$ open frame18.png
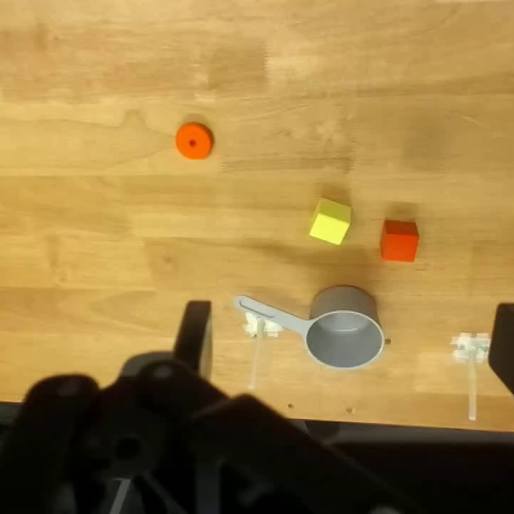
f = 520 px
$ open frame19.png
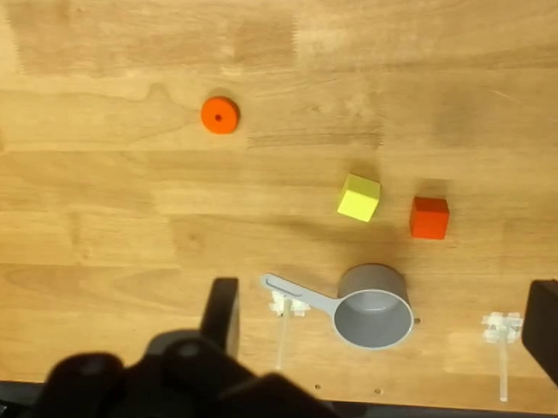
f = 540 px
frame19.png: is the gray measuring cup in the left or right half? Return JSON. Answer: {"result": "right"}
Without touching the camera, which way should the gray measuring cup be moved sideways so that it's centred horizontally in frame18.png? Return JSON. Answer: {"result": "left"}
